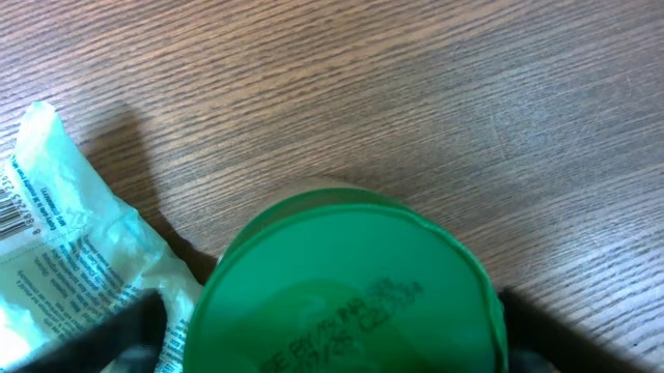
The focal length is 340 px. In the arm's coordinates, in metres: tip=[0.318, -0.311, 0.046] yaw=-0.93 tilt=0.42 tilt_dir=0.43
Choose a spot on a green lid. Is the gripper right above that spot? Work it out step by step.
Green lid: at (349, 290)
Spot straight below the gripper: (329, 306)
Error right in the image ≈ 0.002 m
Error up in the image ≈ 0.015 m
Image right, in the arm's axes = (cos(yaw), sin(yaw)) = (cos(-0.93), sin(-0.93)) = (0.598, -0.802)
Image up, in the arm's axes = (-sin(yaw), cos(yaw)) = (0.802, 0.598)
Move = error right · image right + error up · image up = 0.002 · (0.598, -0.802) + 0.015 · (0.802, 0.598) = (0.013, 0.007) m
Target = tip + move = (0.318, -0.311) + (0.013, 0.007) = (0.331, -0.304) m
Distance to move = √(0.013² + 0.007²) = 0.015 m
Lined up (within 0.02 m)? 0.015 < 0.02, so yes
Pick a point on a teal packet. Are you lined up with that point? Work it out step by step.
Teal packet: at (84, 253)
Spot straight below the gripper: (329, 306)
Error right in the image ≈ -0.083 m
Error up in the image ≈ 0.009 m
Image right, in the arm's axes = (cos(yaw), sin(yaw)) = (cos(-0.93), sin(-0.93)) = (0.598, -0.802)
Image up, in the arm's axes = (-sin(yaw), cos(yaw)) = (0.802, 0.598)
Move = error right · image right + error up · image up = -0.083 · (0.598, -0.802) + 0.009 · (0.802, 0.598) = (-0.042, 0.072) m
Target = tip + move = (0.318, -0.311) + (-0.042, 0.072) = (0.276, -0.239) m
Distance to move = √((-0.042)² + 0.072²) = 0.083 m
Lined up (within 0.02 m)? 0.083 ≥ 0.02, so no
